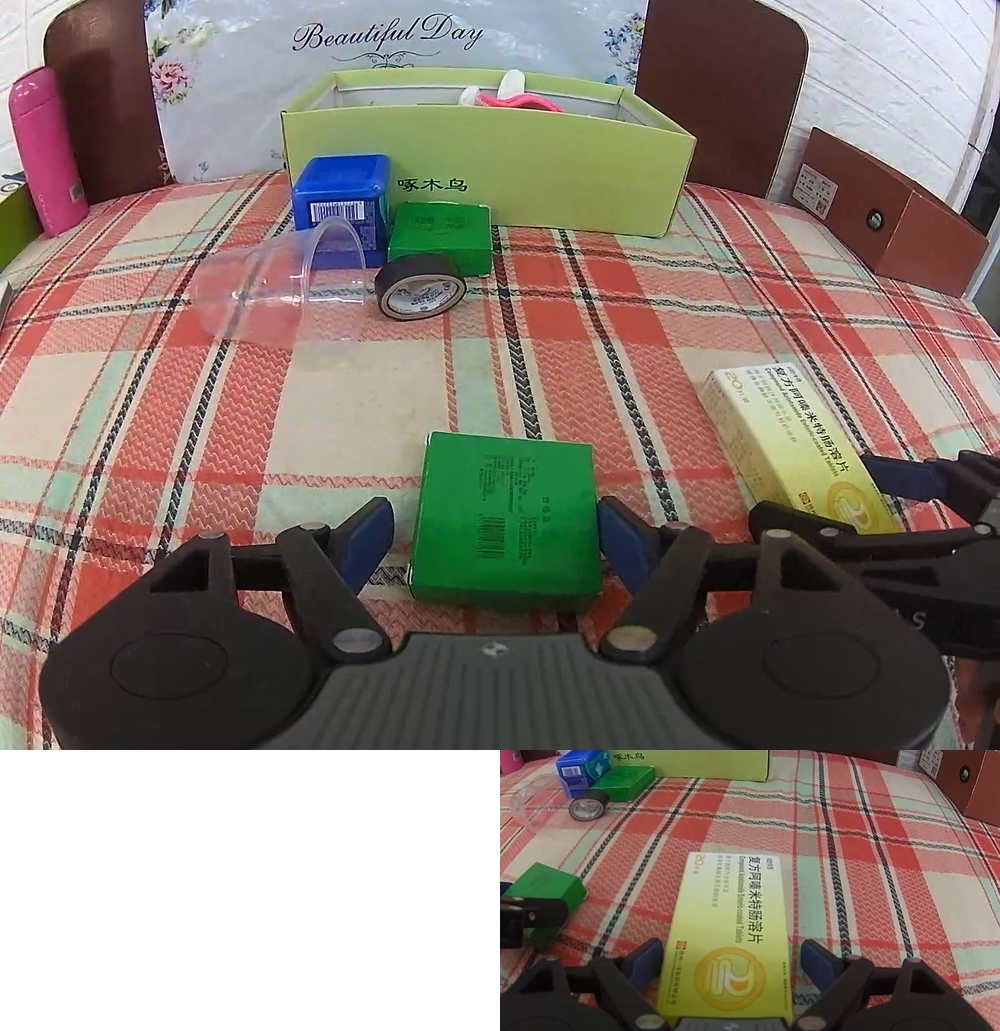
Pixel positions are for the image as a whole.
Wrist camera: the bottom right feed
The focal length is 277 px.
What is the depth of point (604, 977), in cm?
7.5
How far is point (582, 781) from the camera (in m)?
0.29
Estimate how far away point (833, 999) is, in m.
0.07
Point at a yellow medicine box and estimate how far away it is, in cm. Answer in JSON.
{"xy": [730, 936], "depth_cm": 15.0}
